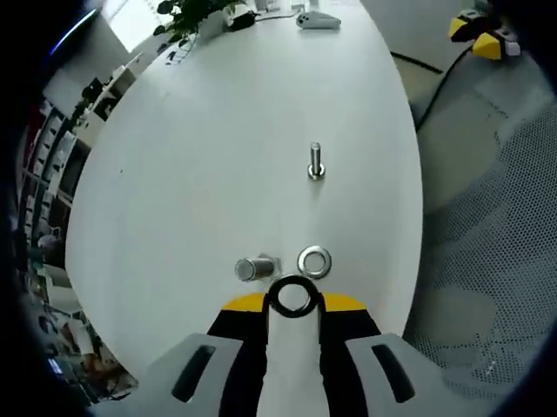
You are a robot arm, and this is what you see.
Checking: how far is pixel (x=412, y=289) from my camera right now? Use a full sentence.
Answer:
Measured from the camera, pixel (x=412, y=289) is 16.9cm away.
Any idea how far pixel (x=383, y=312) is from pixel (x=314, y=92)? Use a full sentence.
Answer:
Pixel (x=383, y=312) and pixel (x=314, y=92) sit about 33.6cm from each other.
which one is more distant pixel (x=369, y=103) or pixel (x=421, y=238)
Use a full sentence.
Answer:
Of pixel (x=369, y=103) and pixel (x=421, y=238), the more distant from the viewpoint is pixel (x=369, y=103).
